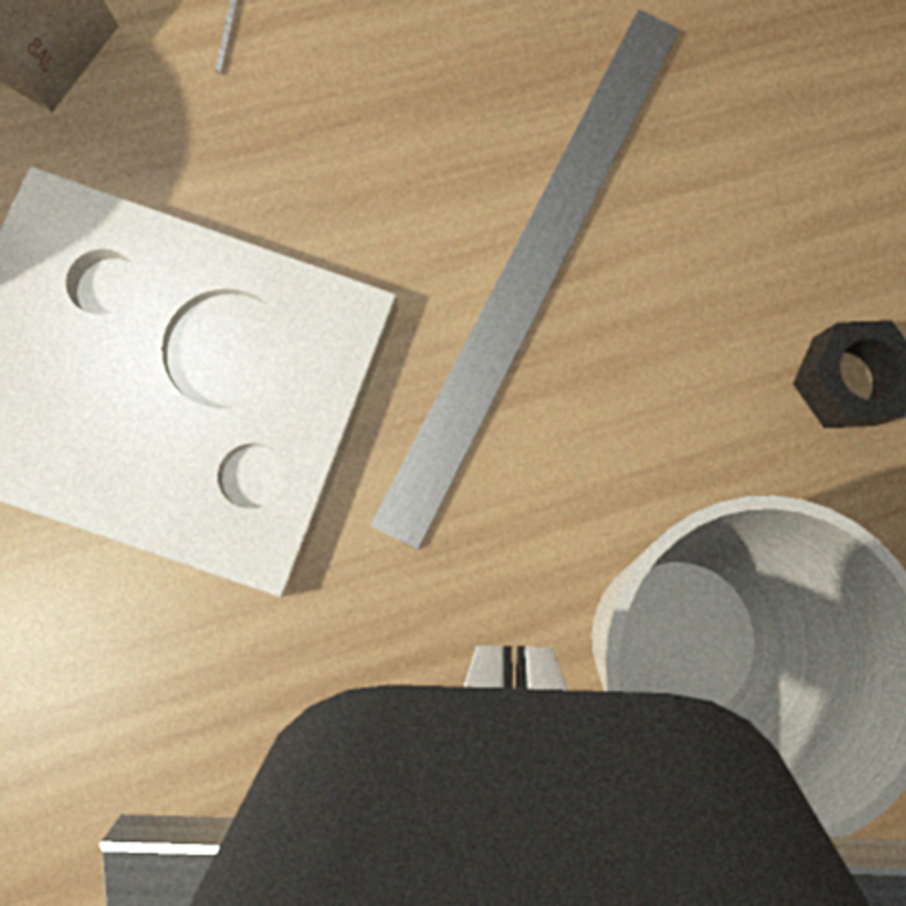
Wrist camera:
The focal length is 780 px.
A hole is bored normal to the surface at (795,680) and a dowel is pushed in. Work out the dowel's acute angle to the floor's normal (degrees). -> approximately 81°
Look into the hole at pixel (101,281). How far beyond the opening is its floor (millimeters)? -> approximately 8 mm
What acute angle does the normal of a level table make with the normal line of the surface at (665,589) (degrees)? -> approximately 0°
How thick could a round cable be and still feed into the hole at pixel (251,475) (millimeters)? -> approximately 20 mm
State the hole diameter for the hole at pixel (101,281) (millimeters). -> approximately 21 mm
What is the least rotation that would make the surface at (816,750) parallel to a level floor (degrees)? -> approximately 81°
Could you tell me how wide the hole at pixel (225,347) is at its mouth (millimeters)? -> approximately 38 mm
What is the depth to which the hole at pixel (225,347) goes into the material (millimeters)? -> approximately 6 mm
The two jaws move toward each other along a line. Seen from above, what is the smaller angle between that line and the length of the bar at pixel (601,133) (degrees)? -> approximately 66°
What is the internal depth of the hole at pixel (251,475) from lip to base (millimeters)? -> approximately 7 mm
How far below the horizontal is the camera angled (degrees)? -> approximately 81°
